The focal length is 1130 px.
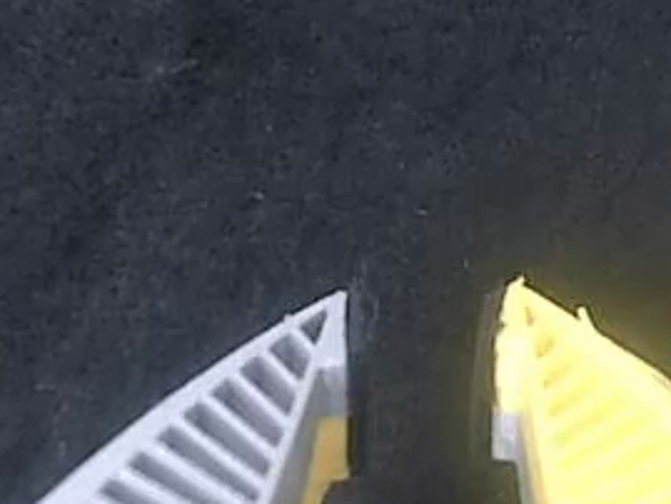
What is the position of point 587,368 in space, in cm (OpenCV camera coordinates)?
(2.6, 1.2, 11.6)

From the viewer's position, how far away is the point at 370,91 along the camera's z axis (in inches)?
6.33

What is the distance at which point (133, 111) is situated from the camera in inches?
6.34

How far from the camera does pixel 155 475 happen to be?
4.31 inches

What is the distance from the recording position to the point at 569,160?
158 millimetres

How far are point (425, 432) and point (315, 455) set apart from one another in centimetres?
3.5

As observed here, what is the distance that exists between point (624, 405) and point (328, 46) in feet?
0.247

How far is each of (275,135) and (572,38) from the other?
0.148 ft

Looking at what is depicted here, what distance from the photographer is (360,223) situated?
6.20 inches

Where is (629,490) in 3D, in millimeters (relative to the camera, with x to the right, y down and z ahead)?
(25, 21, 98)

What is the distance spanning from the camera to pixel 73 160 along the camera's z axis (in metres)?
0.160

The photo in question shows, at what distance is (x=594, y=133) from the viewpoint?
15.9cm

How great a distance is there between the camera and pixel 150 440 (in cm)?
11.3

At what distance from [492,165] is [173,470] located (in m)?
0.070

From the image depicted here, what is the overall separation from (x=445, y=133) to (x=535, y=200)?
0.052 feet

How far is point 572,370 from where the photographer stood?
117mm

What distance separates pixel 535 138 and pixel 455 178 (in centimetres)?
1.3

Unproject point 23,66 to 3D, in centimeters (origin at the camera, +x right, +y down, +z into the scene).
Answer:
(-4.3, -2.6, 16.3)
